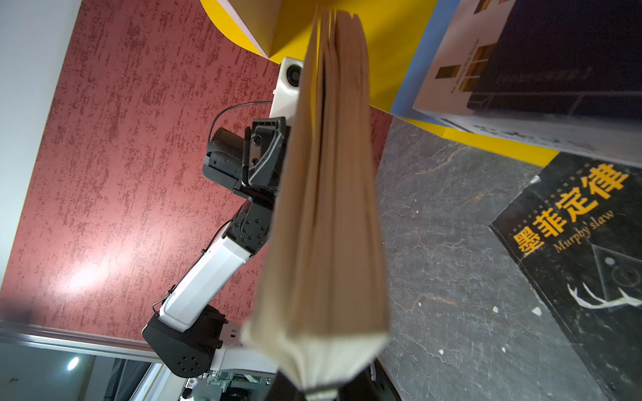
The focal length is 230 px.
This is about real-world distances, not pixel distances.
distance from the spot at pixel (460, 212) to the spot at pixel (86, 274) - 995 mm.
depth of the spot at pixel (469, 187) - 401 mm.
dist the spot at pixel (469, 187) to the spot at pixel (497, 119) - 301 mm.
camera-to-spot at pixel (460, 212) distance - 402 mm.
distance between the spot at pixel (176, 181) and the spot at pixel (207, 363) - 500 mm.
